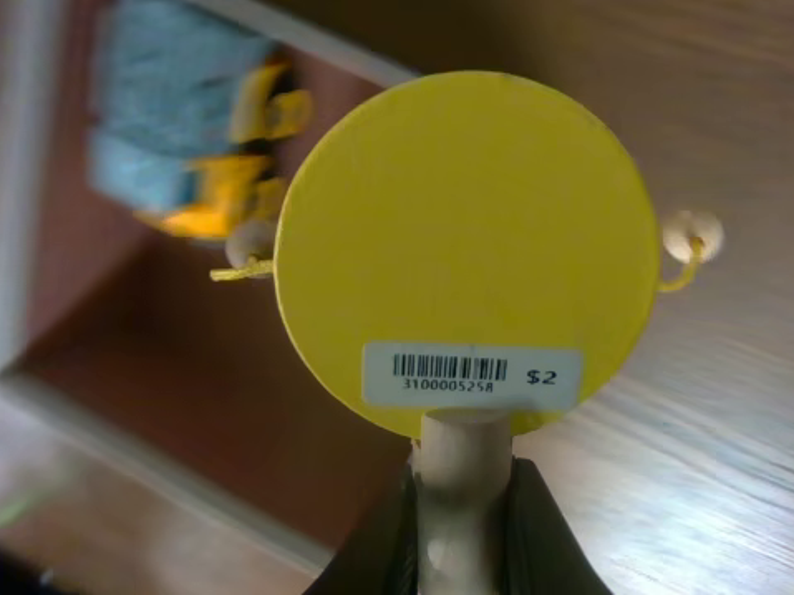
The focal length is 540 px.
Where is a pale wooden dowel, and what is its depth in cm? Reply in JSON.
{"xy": [463, 454], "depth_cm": 7.1}
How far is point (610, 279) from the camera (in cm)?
7.0
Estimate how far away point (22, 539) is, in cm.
40.8
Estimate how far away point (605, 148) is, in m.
0.07
